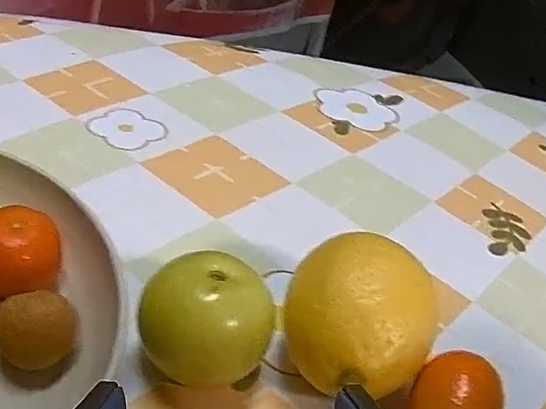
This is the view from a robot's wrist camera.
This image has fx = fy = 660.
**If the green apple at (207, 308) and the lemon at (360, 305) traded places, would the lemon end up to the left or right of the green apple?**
left

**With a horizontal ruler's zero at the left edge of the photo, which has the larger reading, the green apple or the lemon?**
the lemon

